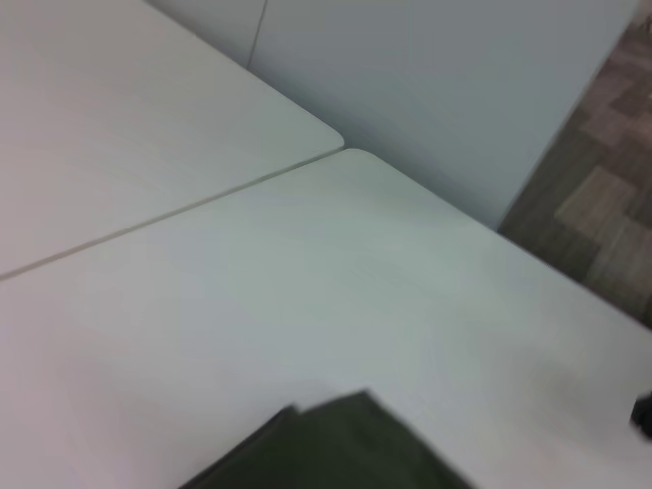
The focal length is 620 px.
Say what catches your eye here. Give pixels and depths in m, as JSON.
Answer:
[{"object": "floor", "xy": [601, 204], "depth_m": 2.388}, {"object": "shirt", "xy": [336, 448], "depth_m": 0.376}]

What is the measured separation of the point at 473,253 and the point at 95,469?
0.419 meters

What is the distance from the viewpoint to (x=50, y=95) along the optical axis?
1.970 feet

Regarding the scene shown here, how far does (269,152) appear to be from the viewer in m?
0.653

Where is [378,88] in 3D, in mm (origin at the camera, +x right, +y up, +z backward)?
(69, 188, -730)

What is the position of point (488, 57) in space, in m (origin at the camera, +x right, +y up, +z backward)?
(0.175, 0.198, -0.650)

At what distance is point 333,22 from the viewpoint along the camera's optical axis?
0.731 metres

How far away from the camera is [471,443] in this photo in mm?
423

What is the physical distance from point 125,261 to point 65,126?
0.611 feet

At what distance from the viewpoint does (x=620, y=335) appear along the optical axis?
0.592 meters

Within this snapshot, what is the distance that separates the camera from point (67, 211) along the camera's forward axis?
477mm

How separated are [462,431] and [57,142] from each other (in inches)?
16.06

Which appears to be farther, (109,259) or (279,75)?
(279,75)

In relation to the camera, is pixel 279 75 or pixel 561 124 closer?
pixel 561 124

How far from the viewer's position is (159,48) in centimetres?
76.7

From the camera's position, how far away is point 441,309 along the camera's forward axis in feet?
1.748

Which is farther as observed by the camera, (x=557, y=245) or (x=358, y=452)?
(x=557, y=245)

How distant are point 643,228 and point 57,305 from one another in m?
2.367
